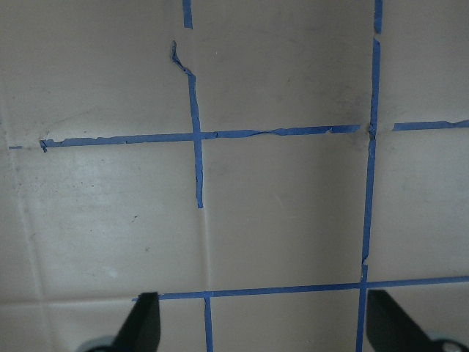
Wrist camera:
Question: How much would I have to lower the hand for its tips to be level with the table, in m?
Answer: 0.312

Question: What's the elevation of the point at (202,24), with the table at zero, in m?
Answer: 0.000

